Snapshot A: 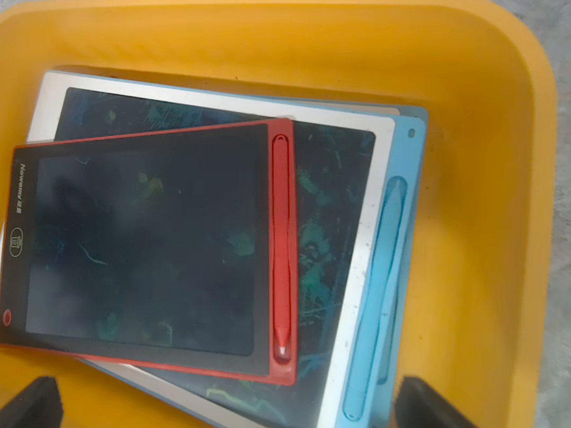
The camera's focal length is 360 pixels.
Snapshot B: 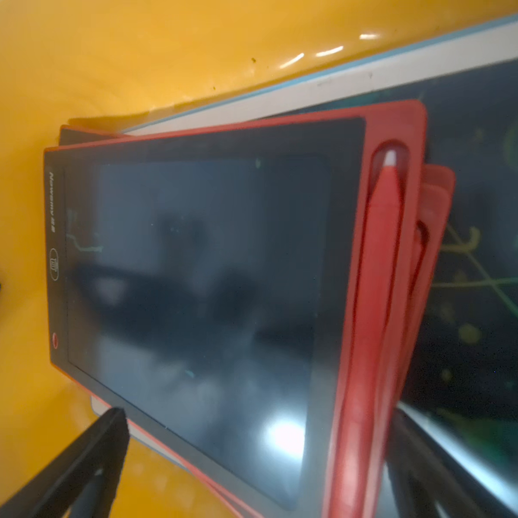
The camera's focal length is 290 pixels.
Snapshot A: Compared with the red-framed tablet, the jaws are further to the right in the image.
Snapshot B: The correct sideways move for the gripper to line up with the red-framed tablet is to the right.
